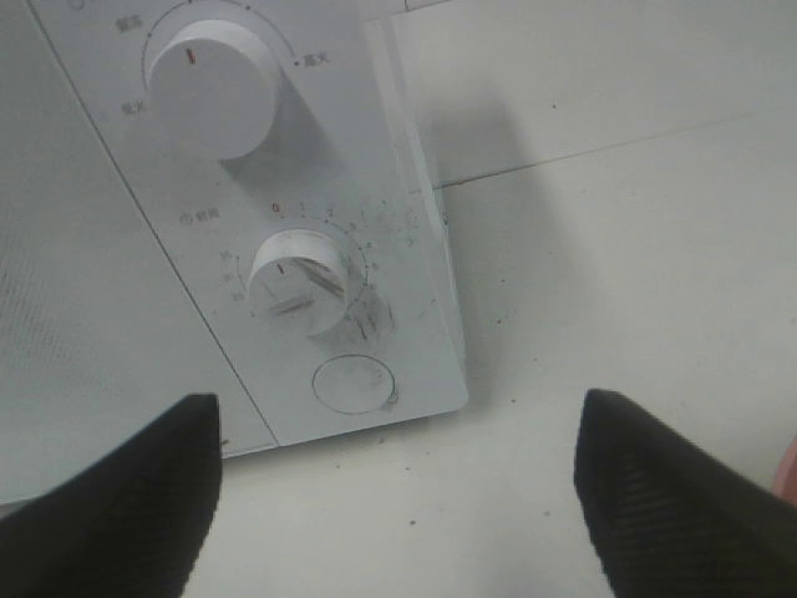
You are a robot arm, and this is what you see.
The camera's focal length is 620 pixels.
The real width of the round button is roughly 0.035 m.
